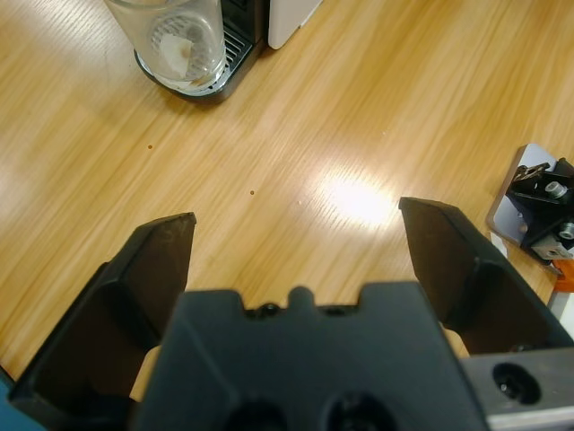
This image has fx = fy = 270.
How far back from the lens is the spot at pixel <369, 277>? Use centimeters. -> I'd estimate 25.5 cm.
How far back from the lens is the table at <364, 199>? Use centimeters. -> I'd estimate 26.1 cm.
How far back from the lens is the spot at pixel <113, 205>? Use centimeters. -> I'd estimate 22.8 cm.
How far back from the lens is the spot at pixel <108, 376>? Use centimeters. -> I'd estimate 7.1 cm.
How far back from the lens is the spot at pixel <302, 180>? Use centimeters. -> I'd estimate 25.4 cm.
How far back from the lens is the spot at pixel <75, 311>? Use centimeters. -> I'd estimate 6.4 cm.
